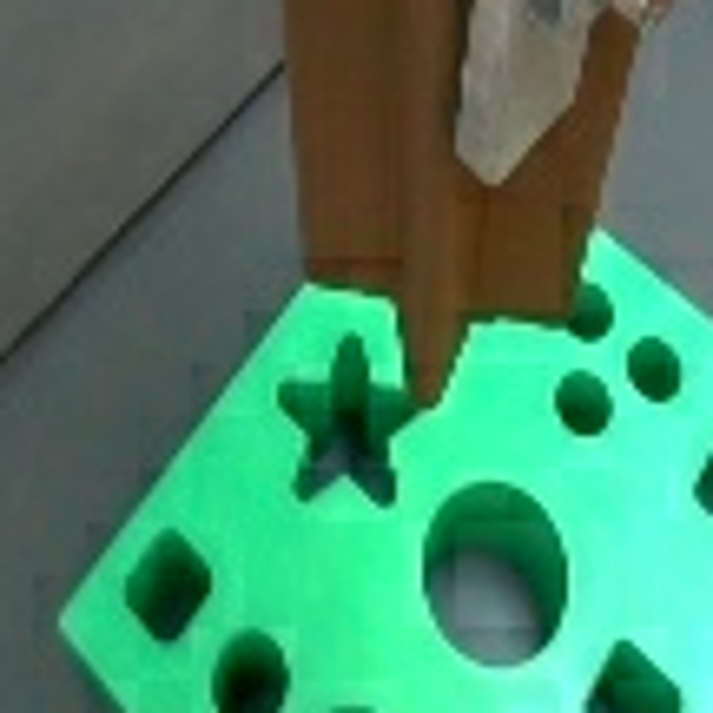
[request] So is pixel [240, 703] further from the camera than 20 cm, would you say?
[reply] Yep.
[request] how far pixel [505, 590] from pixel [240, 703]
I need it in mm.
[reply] 108 mm.
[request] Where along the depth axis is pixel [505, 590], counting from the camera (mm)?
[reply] 420 mm.
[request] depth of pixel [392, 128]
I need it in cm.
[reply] 16.3 cm.
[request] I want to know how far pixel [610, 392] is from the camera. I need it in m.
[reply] 0.405 m.
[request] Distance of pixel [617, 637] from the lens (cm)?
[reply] 37.1 cm.
